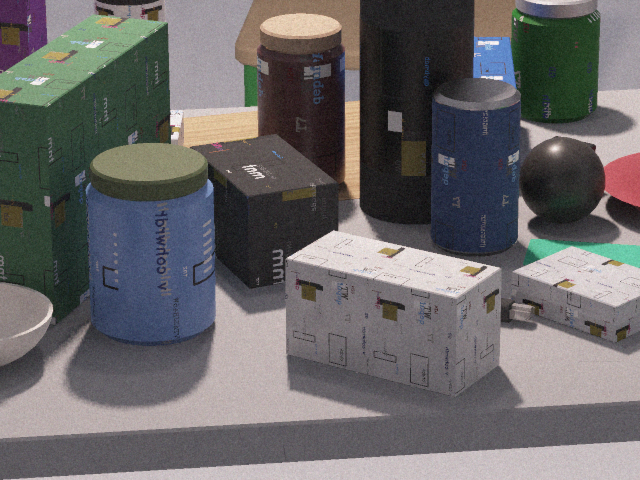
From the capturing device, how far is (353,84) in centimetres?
513.6

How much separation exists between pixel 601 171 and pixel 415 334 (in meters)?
0.33

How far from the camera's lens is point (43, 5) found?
2.20 metres

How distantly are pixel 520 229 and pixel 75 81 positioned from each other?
38.6 centimetres

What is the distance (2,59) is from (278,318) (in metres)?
0.45

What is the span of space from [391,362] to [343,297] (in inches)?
2.13

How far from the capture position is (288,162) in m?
1.96

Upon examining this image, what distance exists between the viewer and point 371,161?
2.04 metres

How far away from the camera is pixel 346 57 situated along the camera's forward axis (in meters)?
3.81

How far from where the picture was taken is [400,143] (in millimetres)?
2016

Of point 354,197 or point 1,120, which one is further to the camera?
point 354,197

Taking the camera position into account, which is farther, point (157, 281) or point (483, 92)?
point (483, 92)

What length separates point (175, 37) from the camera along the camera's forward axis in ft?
17.81

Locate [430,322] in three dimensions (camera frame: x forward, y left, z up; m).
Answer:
(1.737, -0.073, -0.054)

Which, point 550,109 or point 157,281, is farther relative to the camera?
point 550,109

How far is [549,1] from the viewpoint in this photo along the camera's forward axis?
7.290 ft

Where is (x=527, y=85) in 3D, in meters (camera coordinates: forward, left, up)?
(2.252, -0.177, 0.132)

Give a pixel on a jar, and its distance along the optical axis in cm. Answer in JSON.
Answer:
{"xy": [151, 244], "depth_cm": 179.2}
